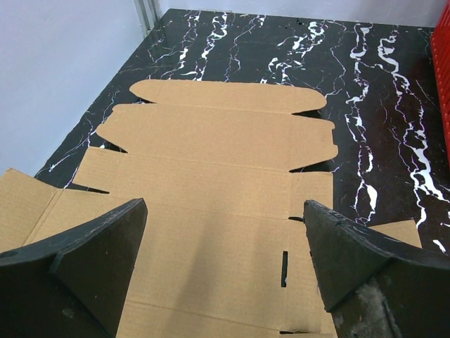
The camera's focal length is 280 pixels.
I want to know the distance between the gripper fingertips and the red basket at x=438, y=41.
391 mm.
